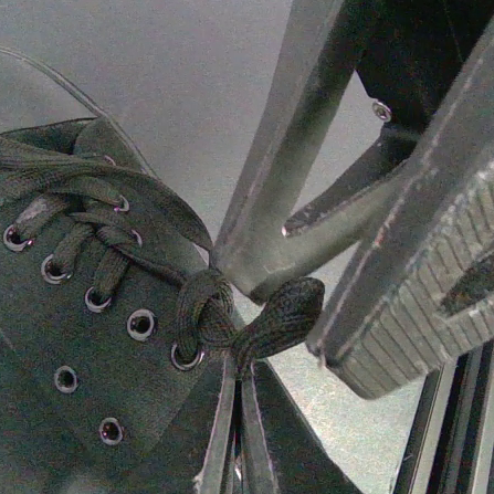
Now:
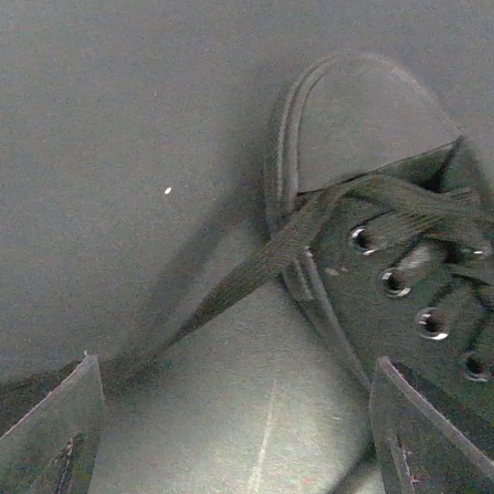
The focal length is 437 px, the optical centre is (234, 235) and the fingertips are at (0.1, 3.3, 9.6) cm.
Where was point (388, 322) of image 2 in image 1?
[17, 276]
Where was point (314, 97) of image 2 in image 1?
out of view
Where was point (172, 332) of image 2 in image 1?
out of view
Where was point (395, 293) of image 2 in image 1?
[19, 246]
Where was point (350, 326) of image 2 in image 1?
out of view
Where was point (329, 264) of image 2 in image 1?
out of view
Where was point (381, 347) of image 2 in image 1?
[12, 302]
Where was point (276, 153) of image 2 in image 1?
out of view
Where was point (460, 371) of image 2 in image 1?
[85, 306]
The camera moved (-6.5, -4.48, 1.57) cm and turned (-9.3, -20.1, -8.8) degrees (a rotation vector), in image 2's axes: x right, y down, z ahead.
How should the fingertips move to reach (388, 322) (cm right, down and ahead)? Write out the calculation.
In image 1: (17, 276)
Lens distortion: small
Without the rotation = (17, 276) rotated by (9.3, 20.1, 8.8) degrees = (187, 185)
Disparity in x = 187 - 388 = -201 px
Pixels from centre = 187 - 234 = -47 px
Depth = (focal length · move right - pixels from centre · move ahead) / disparity = (437 · (-6.5) - (-47) · 1.57) / (-201) = (-2840.5 - (-73.79)) / (-201) = -2766.71 / (-201) = 13.8 cm
Right of the camera = (x - centre x) · depth / focal length = (388 - 234) · 13.8 / 437 = 4.9 cm
Down from the camera = (y - centre y) · depth / focal length = (322 - 235) · 13.8 / 437 = 2.7 cm
From the fingertips = (right, down, depth) - fingertips = (4.9, 2.7, 13.8) - (0.1, 3.3, 9.6) = (4.8, -0.6, 4.2) cm
Between the fingers? no
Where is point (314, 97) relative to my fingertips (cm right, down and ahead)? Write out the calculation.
In image 1: out of view, so can't triangulate
Depth by eye ≈ 14.6 cm
Right of the camera = (x - centre x) · depth / focal length = (314 - 234) · 14.6 / 437 = 2.7 cm
Down from the camera = (y - centre y) · depth / focal length = (97 - 235) · 14.6 / 437 = -4.6 cm
From the fingertips = (right, down, depth) - fingertips = (2.7, -4.6, 14.6) - (0.1, 3.3, 9.6) = (2.6, -7.9, 5.0) cm
Between the fingers? no
